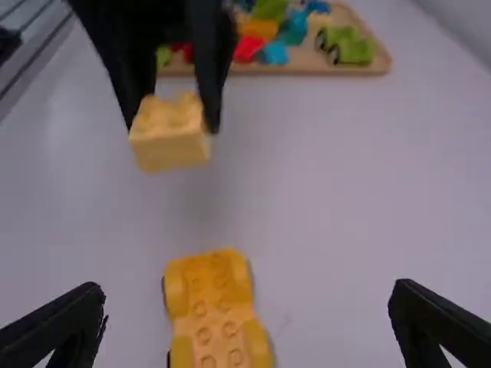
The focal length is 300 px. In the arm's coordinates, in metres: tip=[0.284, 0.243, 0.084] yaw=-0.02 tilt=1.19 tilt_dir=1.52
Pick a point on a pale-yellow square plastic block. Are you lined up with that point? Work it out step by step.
Pale-yellow square plastic block: at (169, 138)
Where the gripper would land if it went straight down: (237, 367)
Offset right in the picture ≈ -0.033 m
Offset up in the picture ≈ 0.062 m
Picture right, in the arm's axes = (cos(yaw), sin(yaw)) = (cos(-0.02), sin(-0.02)) = (1.000, -0.020)
Picture up, in the arm's axes = (-sin(yaw), cos(yaw)) = (0.020, 1.000)
Move = offset right · picture right + offset up · picture up = -0.033 · (1.000, -0.020) + 0.062 · (0.020, 1.000) = (-0.032, 0.063) m
Target = tip + move = (0.284, 0.243) + (-0.032, 0.063) = (0.252, 0.306) m
Distance to move = √((-0.032)² + 0.063²) = 0.071 m
Lined up (within 0.02 m)? 0.071 ≥ 0.02, so no
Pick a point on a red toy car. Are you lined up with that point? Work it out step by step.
Red toy car: at (249, 45)
Where the gripper would land if it went straight down: (237, 367)
Offset right in the picture ≈ 0.010 m
Offset up in the picture ≈ 0.411 m
Picture right, in the arm's axes = (cos(yaw), sin(yaw)) = (cos(-0.02), sin(-0.02)) = (1.000, -0.020)
Picture up, in the arm's axes = (-sin(yaw), cos(yaw)) = (0.020, 1.000)
Move = offset right · picture right + offset up · picture up = 0.010 · (1.000, -0.020) + 0.411 · (0.020, 1.000) = (0.018, 0.411) m
Target = tip + move = (0.284, 0.243) + (0.018, 0.411) = (0.302, 0.654) m
Distance to move = √(0.018² + 0.411²) = 0.411 m
Lined up (within 0.02 m)? 0.411 ≥ 0.02, so no
